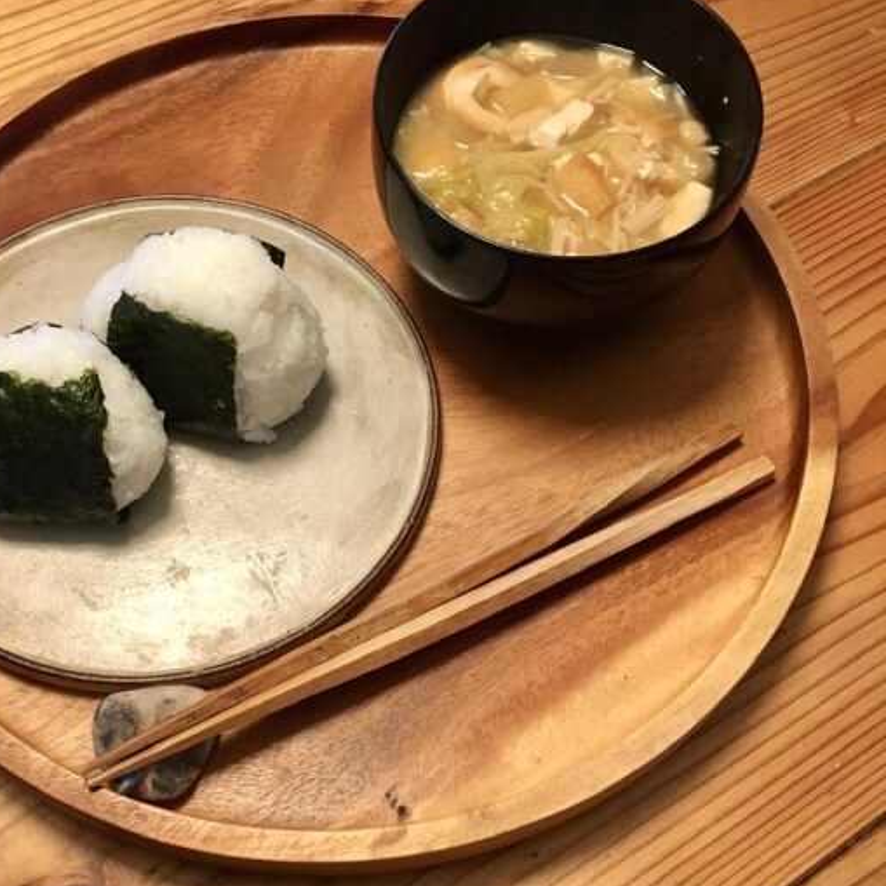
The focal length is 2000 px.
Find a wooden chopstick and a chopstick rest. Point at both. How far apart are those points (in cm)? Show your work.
Wooden chopstick: at (443, 618), depth ≈ 58.1 cm
Chopstick rest: at (138, 719), depth ≈ 56.7 cm
Difference in the image plane ≈ 9.1 cm
Depth difference = 58.1 - 56.7 = 1.4 cm
Distance = √(difference in the image plane² + depth difference²) = √(9.1² + 1.4²) = 9.2 cm
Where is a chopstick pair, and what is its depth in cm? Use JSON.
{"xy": [448, 599], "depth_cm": 59.0}
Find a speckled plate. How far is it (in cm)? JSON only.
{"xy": [206, 502], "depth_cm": 61.1}
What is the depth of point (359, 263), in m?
0.654
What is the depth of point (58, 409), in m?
0.578
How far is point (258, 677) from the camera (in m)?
0.572
